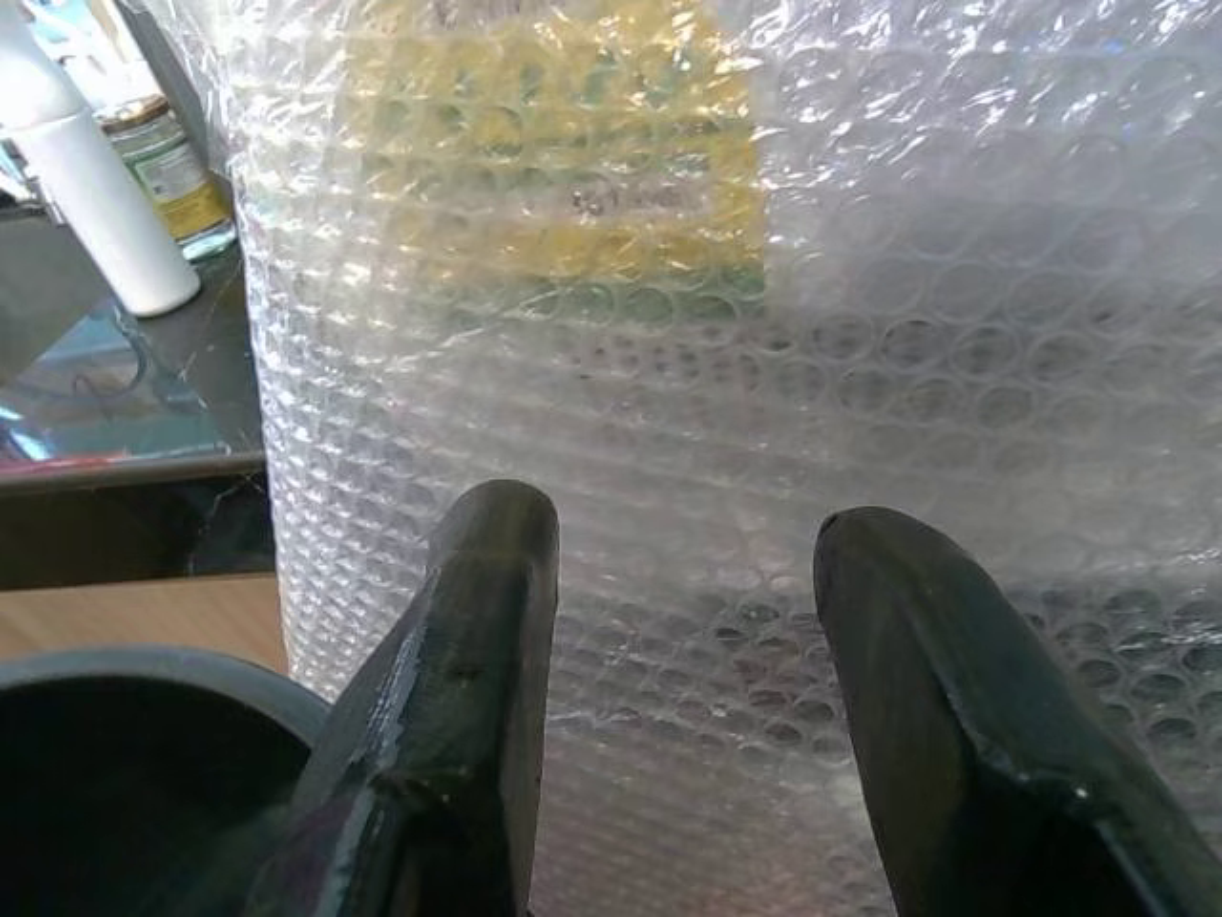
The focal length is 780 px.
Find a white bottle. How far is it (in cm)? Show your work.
Pixel: (88, 193)
Opposite edges: (41, 190), (110, 143)
Apparent size = sqrt((110 - 41)**2 + (190 - 143)**2) = 83 px
Real size ~ 5.8 cm
Depth = focal length * real size / apparent size = 780 * 5.8 / 83 = 54.5 cm
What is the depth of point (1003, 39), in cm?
9.2
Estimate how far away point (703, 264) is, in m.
0.120
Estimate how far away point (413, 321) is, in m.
0.147
